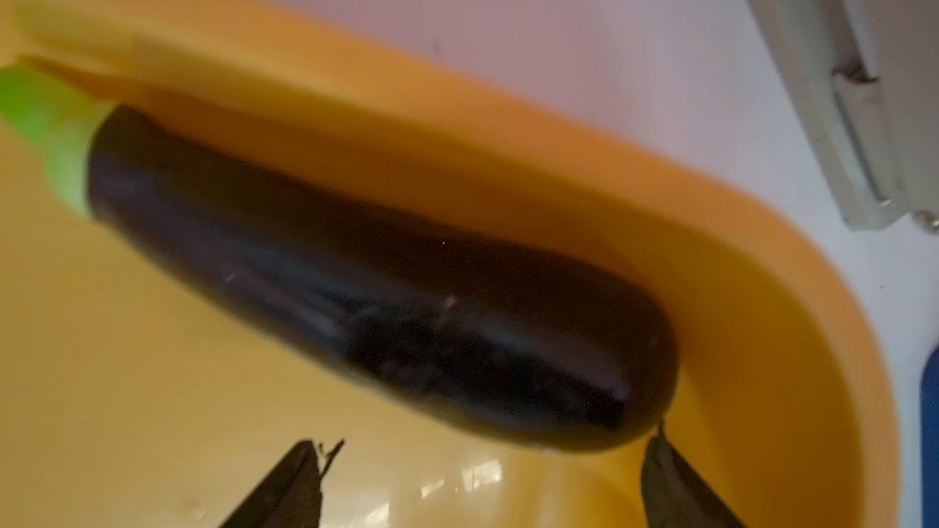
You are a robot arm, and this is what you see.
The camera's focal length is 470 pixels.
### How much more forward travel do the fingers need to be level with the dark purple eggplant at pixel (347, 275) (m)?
0.013 m

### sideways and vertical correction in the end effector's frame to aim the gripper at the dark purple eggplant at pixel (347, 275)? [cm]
2.8 cm to the left, 3.5 cm up

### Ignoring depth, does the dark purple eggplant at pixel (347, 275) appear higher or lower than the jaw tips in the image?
higher

